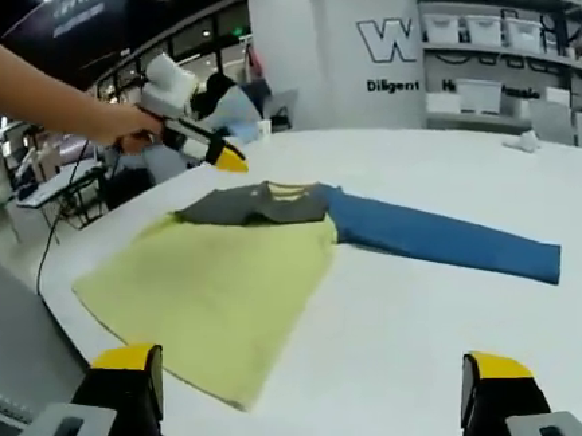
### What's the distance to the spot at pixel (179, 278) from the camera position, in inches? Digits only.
13.7

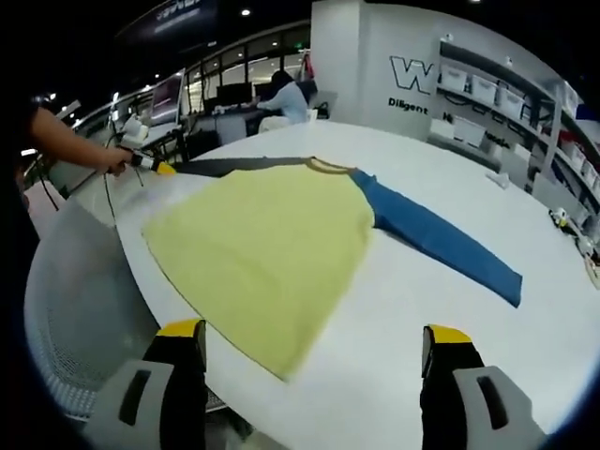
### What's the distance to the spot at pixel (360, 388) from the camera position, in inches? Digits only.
5.2

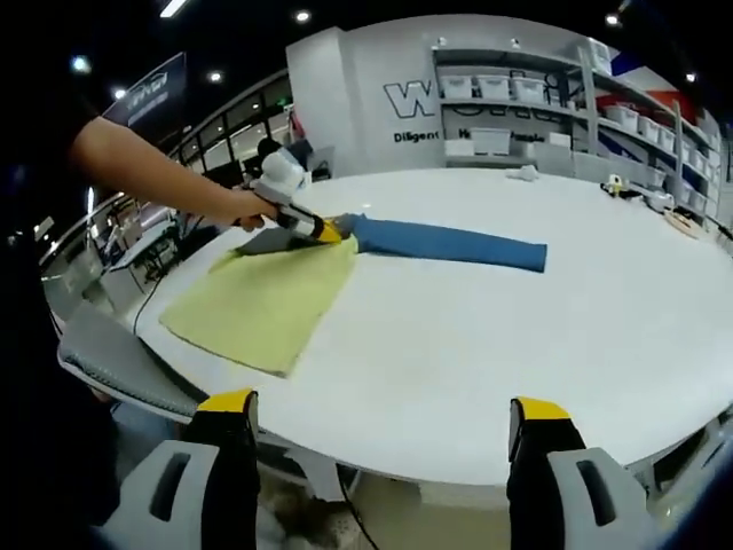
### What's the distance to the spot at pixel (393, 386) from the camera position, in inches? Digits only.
7.4

